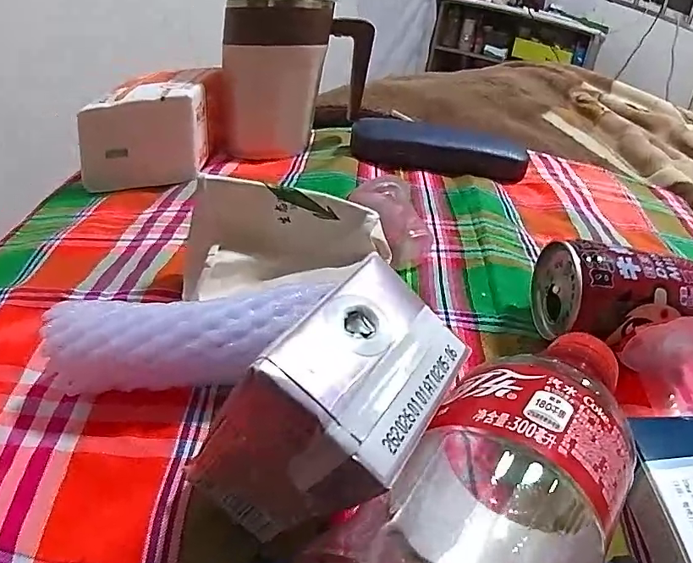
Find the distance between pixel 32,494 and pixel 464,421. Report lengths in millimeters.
146
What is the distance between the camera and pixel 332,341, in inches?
4.1
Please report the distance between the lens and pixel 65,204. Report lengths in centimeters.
33.9
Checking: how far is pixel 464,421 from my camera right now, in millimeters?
113
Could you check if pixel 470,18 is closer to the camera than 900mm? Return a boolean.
false
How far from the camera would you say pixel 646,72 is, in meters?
2.140
